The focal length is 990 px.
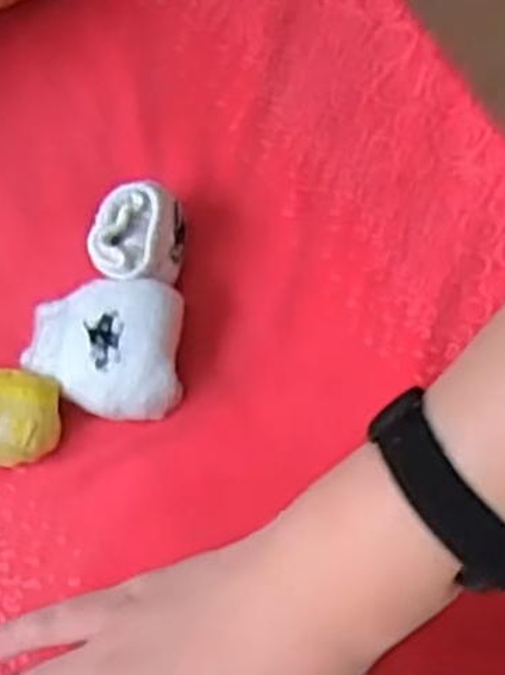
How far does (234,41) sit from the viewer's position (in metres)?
0.72

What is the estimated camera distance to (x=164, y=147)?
0.65 meters

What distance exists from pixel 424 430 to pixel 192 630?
11.0 centimetres

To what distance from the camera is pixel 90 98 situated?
2.191 ft

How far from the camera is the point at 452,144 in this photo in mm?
689

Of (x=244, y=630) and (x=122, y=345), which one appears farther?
(x=122, y=345)

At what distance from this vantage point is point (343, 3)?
73.7cm

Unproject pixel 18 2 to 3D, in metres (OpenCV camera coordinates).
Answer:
(-0.159, -0.227, 0.683)

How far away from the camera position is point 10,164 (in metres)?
0.64

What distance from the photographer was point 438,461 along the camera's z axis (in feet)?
1.09

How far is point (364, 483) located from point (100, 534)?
0.24 metres

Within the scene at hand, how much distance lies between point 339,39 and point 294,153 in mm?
104

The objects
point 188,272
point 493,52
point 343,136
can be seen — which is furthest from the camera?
point 493,52

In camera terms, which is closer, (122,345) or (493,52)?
(122,345)

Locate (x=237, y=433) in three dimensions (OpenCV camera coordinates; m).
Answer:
(-0.009, 0.056, 0.580)

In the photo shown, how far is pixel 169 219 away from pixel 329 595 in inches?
12.01

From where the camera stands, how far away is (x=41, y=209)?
62.8 cm

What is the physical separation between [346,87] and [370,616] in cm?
45.3

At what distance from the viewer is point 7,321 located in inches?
23.49

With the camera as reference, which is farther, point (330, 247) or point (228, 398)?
point (330, 247)

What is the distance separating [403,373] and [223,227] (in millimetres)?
146

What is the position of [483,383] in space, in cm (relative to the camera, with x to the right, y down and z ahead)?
(7.3, 1.5, 32.3)

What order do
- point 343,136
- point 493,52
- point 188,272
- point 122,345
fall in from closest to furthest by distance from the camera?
point 122,345 < point 188,272 < point 343,136 < point 493,52
